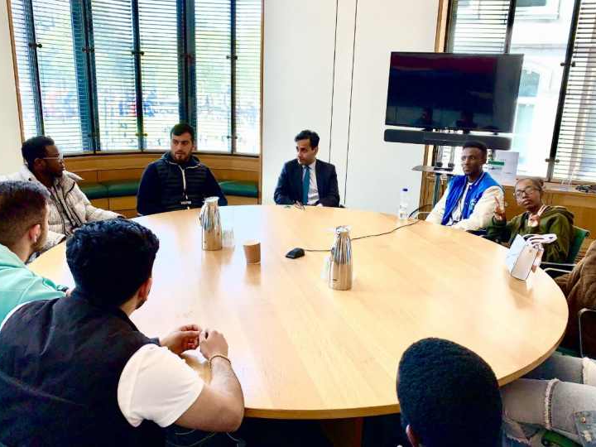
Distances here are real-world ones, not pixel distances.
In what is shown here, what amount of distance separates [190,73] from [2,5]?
7.08 feet

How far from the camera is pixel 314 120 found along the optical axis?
5130 millimetres

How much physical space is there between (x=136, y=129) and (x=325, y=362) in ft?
16.9

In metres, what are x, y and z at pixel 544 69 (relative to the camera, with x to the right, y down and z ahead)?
(2.53, -1.58, 4.79)

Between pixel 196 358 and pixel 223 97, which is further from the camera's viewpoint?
pixel 223 97

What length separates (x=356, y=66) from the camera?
16.0 ft

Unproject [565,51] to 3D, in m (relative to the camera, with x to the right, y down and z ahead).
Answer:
(2.69, -1.72, 4.67)

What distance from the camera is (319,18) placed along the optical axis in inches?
191

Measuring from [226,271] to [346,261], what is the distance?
55 centimetres

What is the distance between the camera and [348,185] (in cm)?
521

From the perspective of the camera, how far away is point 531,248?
205cm

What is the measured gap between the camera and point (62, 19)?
514 centimetres

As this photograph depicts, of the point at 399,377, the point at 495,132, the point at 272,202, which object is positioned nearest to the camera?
the point at 399,377

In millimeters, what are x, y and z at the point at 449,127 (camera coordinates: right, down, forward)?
(1477, -929, 4545)

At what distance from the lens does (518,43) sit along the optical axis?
4.82 m

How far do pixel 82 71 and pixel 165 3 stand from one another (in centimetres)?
127

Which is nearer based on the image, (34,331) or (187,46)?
(34,331)

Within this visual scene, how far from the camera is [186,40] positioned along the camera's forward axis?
19.1 feet

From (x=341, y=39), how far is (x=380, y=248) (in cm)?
311

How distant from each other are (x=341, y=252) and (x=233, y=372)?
2.59 ft

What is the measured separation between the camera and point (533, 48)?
15.7ft

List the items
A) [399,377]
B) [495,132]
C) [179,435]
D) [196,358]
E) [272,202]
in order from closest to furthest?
[399,377]
[196,358]
[179,435]
[495,132]
[272,202]

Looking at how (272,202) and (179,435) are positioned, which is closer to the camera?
(179,435)
